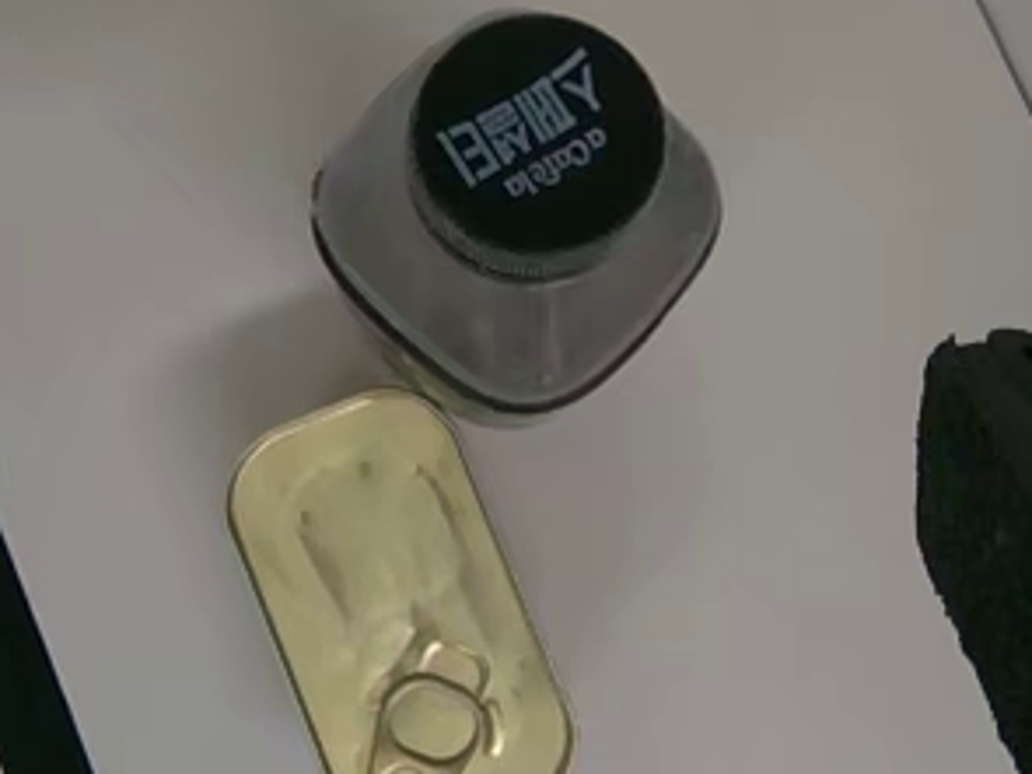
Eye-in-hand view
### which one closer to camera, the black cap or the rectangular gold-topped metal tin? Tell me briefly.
That would be the black cap.

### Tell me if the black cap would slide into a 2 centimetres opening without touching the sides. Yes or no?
No

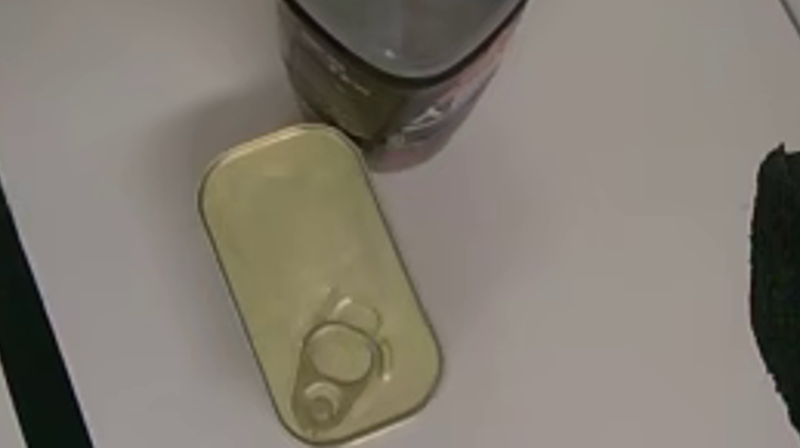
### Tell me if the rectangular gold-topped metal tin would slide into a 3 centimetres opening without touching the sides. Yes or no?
No

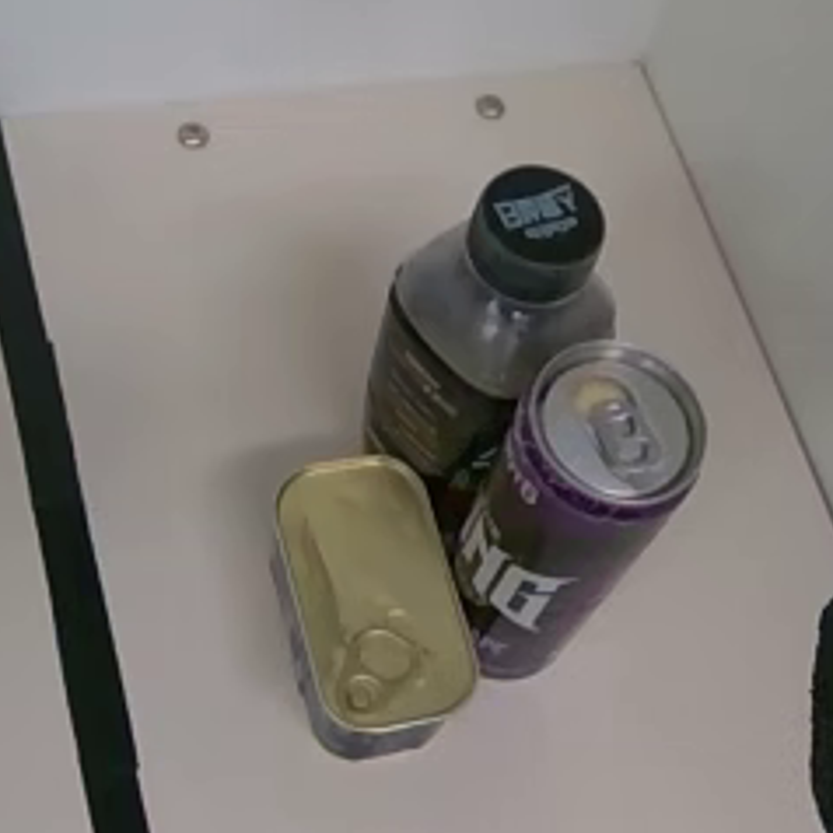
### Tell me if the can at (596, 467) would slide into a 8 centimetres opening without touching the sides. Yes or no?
Yes

